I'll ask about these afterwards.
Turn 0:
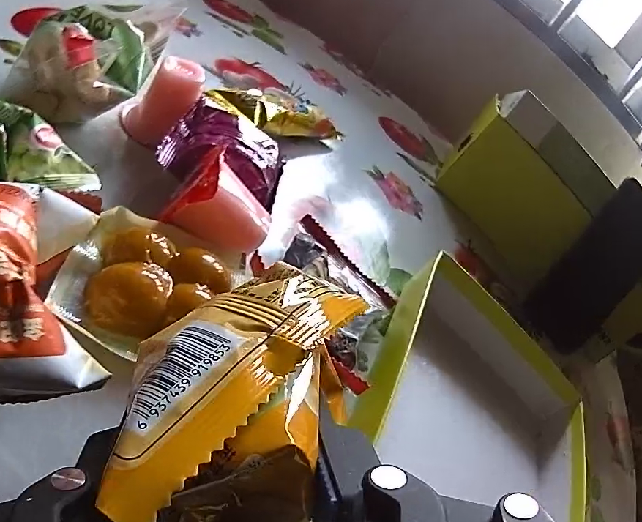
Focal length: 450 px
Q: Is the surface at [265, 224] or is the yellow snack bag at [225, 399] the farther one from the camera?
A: surface at [265, 224]
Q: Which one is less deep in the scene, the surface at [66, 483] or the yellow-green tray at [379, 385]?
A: surface at [66, 483]
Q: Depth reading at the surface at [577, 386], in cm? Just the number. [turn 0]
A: 36.2
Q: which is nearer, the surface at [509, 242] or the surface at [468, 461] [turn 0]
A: surface at [468, 461]
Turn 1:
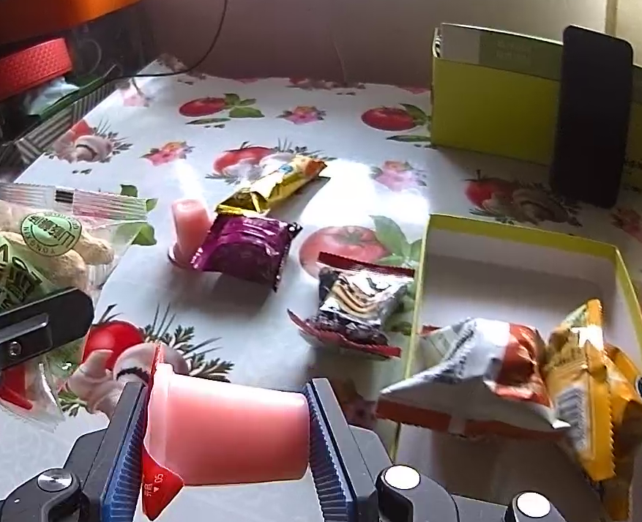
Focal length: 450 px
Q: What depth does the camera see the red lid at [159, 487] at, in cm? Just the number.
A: 9.0
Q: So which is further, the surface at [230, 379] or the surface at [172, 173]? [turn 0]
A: surface at [172, 173]
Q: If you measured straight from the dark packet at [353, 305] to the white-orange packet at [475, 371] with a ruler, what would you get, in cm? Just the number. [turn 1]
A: 9.5
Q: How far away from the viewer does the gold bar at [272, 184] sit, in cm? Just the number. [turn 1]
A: 35.5
